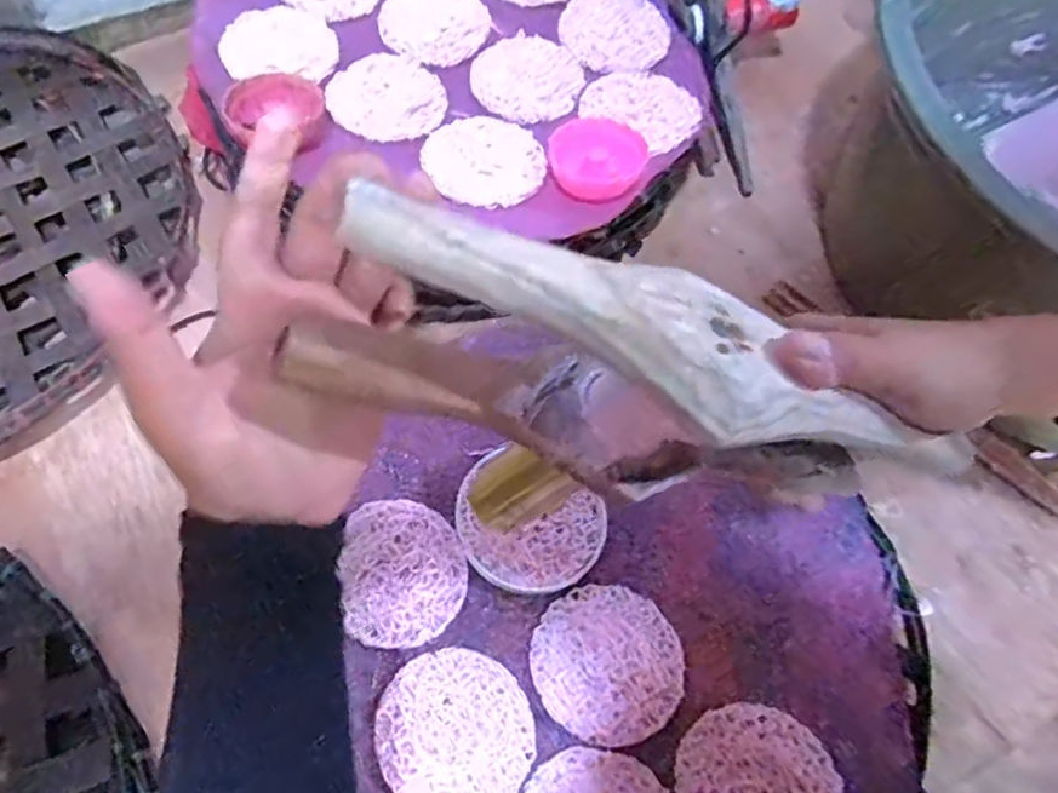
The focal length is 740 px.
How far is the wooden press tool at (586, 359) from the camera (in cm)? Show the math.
Opposite edges: (342, 237), (974, 464)
Real span across the view ≈ 24.3 cm
Apparent span = √((974 - 342)² + (464 - 237)²) = 672 px
Distance = focal length × real span / apparent span = 740 × 24.3 / 672 = 26.8 cm
